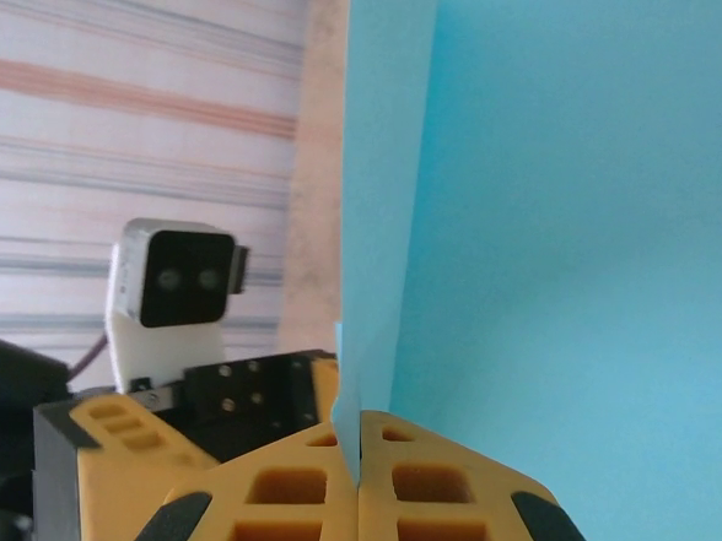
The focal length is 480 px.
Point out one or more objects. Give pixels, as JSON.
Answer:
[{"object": "paper", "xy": [559, 216]}]

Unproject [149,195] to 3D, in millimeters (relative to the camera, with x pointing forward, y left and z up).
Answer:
(635, 280, 99)

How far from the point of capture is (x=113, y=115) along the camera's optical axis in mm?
603

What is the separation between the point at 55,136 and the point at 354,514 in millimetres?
669

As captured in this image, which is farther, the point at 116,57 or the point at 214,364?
the point at 116,57

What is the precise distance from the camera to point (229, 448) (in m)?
0.208

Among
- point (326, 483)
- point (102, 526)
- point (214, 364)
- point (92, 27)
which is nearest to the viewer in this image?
point (326, 483)

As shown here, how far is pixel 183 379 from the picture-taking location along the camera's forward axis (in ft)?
0.679

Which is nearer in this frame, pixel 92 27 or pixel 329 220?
pixel 329 220

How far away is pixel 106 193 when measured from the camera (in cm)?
61.4

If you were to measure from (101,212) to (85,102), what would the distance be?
136 mm

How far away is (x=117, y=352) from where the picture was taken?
199 millimetres

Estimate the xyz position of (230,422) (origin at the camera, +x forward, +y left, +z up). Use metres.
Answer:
(0.211, 0.057, -0.066)

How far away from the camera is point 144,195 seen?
63.3 cm

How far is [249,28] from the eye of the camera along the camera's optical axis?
650 mm

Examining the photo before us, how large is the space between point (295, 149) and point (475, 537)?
64.3cm

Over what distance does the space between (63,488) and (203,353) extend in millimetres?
94

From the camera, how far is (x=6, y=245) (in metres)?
0.579
